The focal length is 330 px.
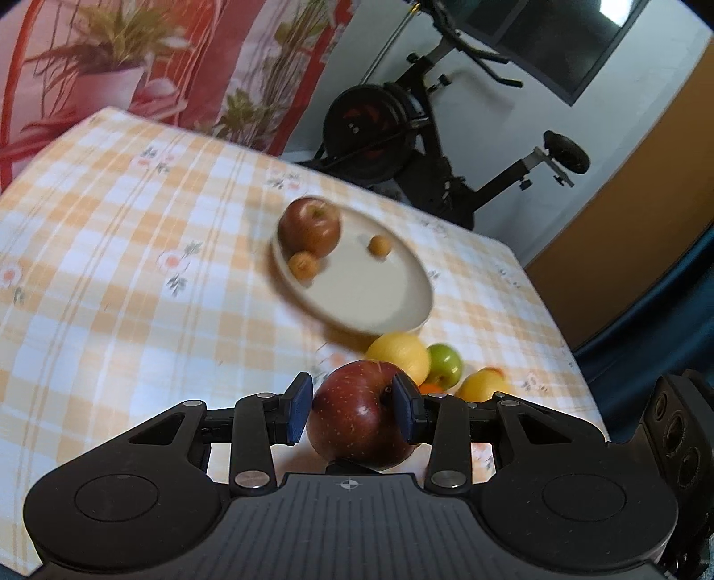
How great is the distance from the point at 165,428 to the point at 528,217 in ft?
5.242

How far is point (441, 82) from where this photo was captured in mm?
1086

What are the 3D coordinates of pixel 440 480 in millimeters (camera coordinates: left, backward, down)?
(-19, -61, 37)

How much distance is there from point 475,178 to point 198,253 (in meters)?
1.442

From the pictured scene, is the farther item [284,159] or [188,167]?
[284,159]

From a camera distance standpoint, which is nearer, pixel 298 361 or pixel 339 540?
pixel 339 540

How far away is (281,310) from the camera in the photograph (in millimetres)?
304

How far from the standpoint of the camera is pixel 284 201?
1.372 feet

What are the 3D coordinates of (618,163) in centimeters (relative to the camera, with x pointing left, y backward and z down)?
(-115.2, -98.6, -59.2)

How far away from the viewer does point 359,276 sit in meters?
0.384

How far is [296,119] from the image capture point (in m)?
0.995

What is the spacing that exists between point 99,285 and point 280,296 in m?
0.170

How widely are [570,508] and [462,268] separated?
518mm

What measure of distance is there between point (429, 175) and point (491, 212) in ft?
1.272

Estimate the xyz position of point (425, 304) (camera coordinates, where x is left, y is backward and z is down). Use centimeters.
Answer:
(-8.7, -37.7, 0.2)

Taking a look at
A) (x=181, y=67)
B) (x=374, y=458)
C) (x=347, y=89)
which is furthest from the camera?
(x=347, y=89)

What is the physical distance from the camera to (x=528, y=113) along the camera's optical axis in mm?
1152

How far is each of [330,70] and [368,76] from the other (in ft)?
0.985

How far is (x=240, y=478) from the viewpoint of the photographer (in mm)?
61

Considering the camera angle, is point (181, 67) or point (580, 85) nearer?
point (181, 67)

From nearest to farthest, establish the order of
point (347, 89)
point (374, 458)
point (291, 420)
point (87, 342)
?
point (291, 420), point (374, 458), point (87, 342), point (347, 89)

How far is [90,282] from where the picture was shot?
219mm

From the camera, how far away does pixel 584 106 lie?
0.980 m
